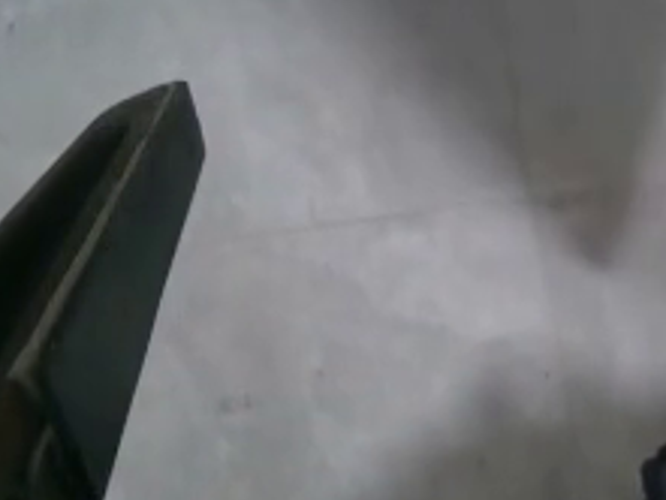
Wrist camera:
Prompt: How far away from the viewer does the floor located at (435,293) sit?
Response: approx. 778 mm

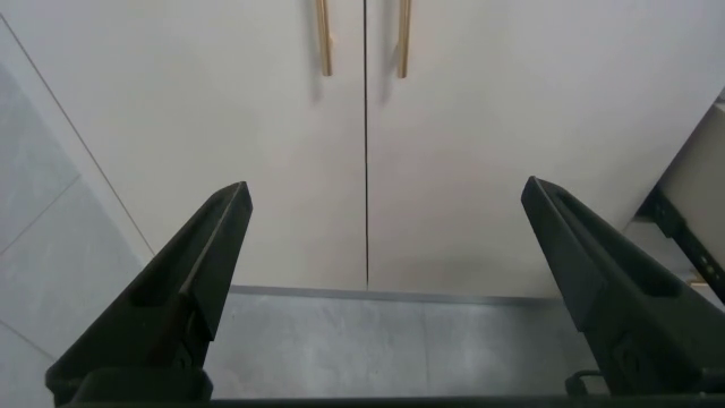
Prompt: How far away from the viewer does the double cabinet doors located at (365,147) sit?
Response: approx. 451 mm

